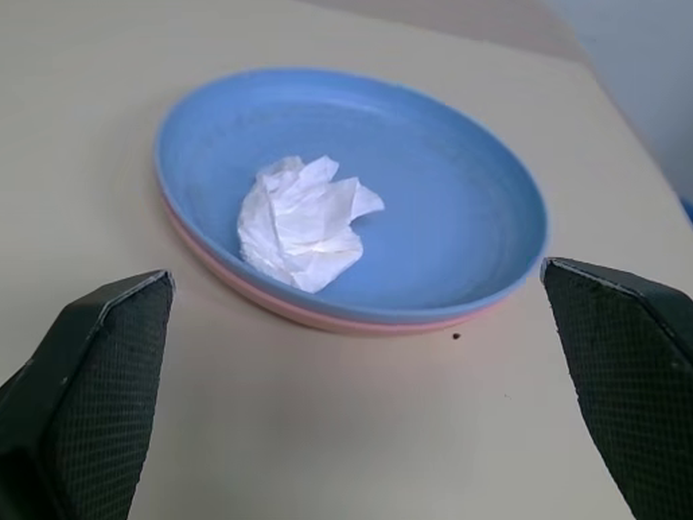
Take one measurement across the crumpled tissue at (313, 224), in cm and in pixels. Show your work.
Physical size ≈ 6.0 cm
Edges: (250, 190), (362, 251)
Size in pixels = √((362 - 250)² + (251 - 190)²) = 128 px
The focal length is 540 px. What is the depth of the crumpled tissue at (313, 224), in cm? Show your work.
Depth = focal length × physical size / size in pixels = 540 × 6.0 / 128 = 25.3 cm
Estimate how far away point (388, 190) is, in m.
0.30
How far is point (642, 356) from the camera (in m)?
0.07
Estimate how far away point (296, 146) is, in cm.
31.4
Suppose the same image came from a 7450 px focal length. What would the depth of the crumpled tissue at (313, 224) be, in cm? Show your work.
Depth = focal length × physical size / size in pixels = 7450 × 6.0 / 128 = 349.2 cm
